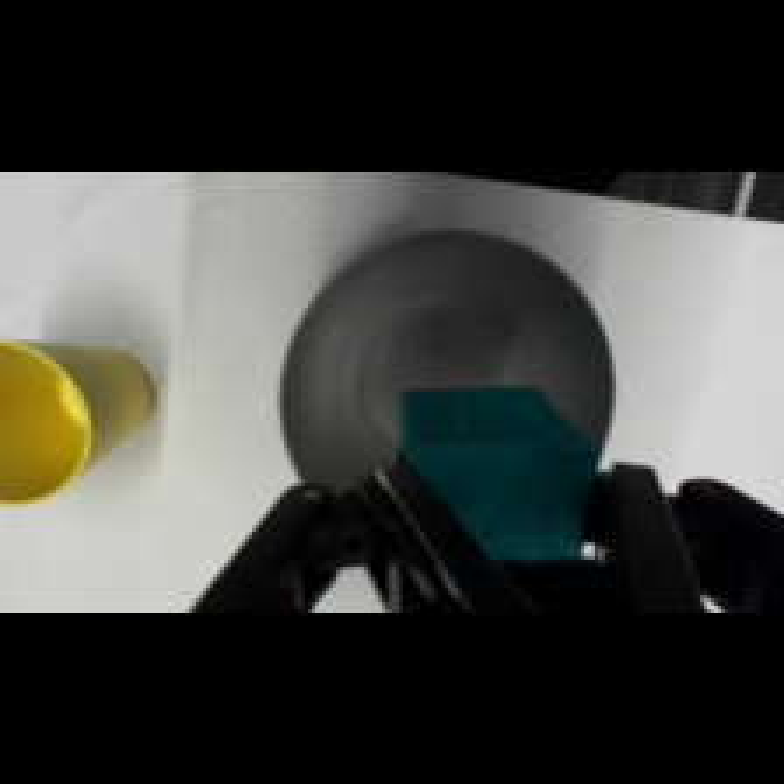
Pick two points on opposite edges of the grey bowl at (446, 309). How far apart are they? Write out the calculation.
Real size ≈ 16.8 cm
Edges: (285, 381), (598, 322)
Size in pixels = √((598 - 285)² + (381 - 322)²) = 319 px
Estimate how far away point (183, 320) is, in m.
0.265
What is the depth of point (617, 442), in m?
0.293
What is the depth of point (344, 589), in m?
0.304
